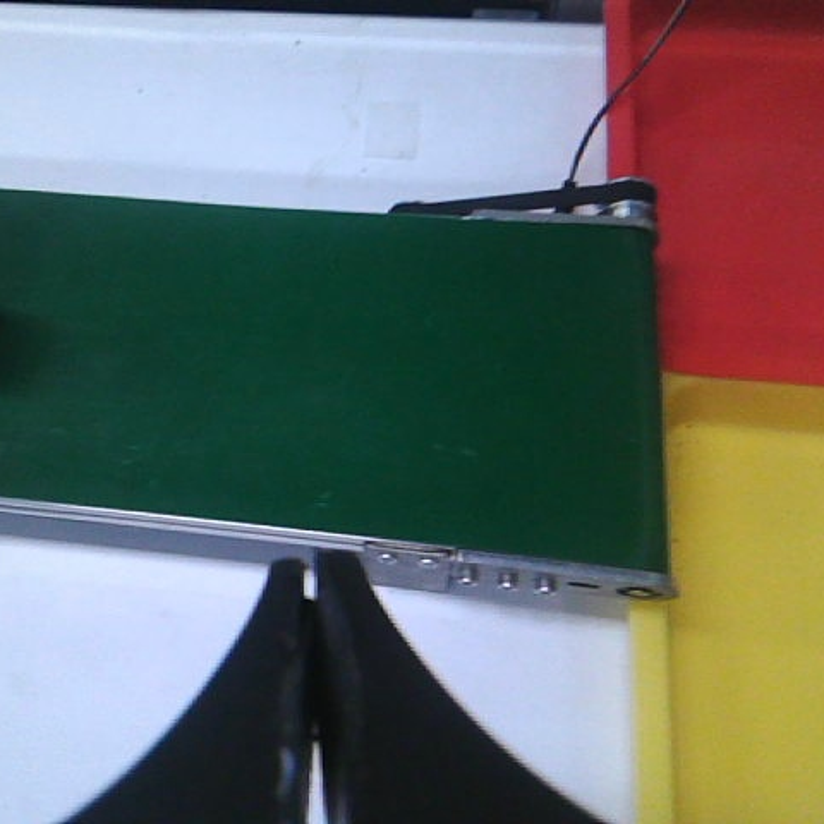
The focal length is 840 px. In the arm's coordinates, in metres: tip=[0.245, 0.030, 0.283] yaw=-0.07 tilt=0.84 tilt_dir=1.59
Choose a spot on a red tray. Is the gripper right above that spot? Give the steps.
Red tray: at (744, 191)
Spot straight below the gripper: (390, 761)
Offset right in the picture ≈ 0.198 m
Offset up in the picture ≈ 0.268 m
Picture right, in the arm's axes = (cos(yaw), sin(yaw)) = (cos(-0.07), sin(-0.07)) = (0.998, -0.070)
Picture up, in the arm's axes = (-sin(yaw), cos(yaw)) = (0.070, 0.998)
Move = offset right × picture right + offset up × picture up = 0.198 × (0.998, -0.070) + 0.268 × (0.070, 0.998) = (0.216, 0.254) m
Goal = tip + move = (0.245, 0.030) + (0.216, 0.254) = (0.461, 0.284) m
Length of the move = √(0.216² + 0.254²) = 0.333 m
Lined up (within 0.02 m)? 0.333 ≥ 0.02, so no
